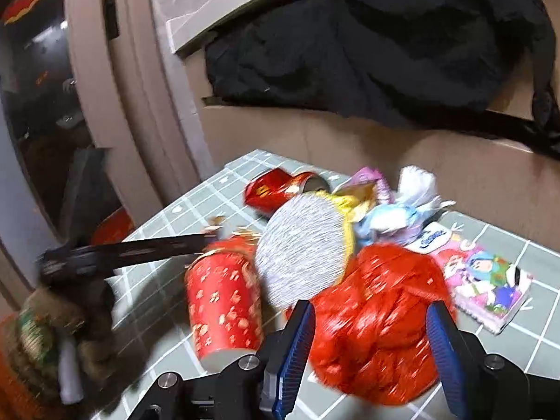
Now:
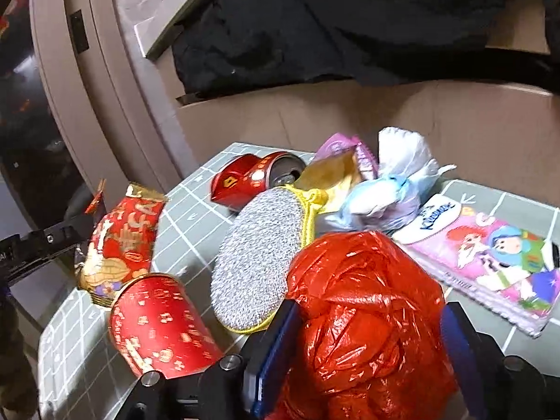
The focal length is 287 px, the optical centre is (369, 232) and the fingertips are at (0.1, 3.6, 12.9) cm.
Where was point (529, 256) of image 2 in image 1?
[496, 274]
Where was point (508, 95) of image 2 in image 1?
[498, 148]
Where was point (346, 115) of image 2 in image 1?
[364, 143]
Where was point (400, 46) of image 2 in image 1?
[421, 101]
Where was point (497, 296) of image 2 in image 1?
[470, 301]
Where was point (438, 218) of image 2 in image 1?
[433, 241]
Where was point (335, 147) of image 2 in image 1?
[362, 178]
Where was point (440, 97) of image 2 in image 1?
[445, 143]
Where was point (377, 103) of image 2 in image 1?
[393, 139]
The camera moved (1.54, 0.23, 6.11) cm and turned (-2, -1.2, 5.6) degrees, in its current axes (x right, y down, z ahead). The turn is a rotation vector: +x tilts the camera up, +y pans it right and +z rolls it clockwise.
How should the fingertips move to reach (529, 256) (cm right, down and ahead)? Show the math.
Match in image 1: (496, 274)
Lens distortion: too large to triangulate
Estimated depth ≈ 14.3 cm
Right of the camera ≈ 9.1 cm
Down from the camera ≈ 1.4 cm
From the fingertips = (right, down, depth) − fingertips = (9.1, 1.4, 14.3) − (0.1, 3.6, 12.9) = (9.0, -2.2, 1.4) cm
If I closed now, would that point be between the fingertips? no
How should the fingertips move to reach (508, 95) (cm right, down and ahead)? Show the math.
Match in image 1: (498, 148)
Lens distortion: too large to triangulate
Estimated depth ≈ 17.3 cm
Right of the camera ≈ 10.1 cm
Down from the camera ≈ -9.9 cm
From the fingertips = (right, down, depth) − fingertips = (10.1, -9.9, 17.3) − (0.1, 3.6, 12.9) = (10.0, -13.5, 4.4) cm
If I closed now, would that point be between the fingertips? no
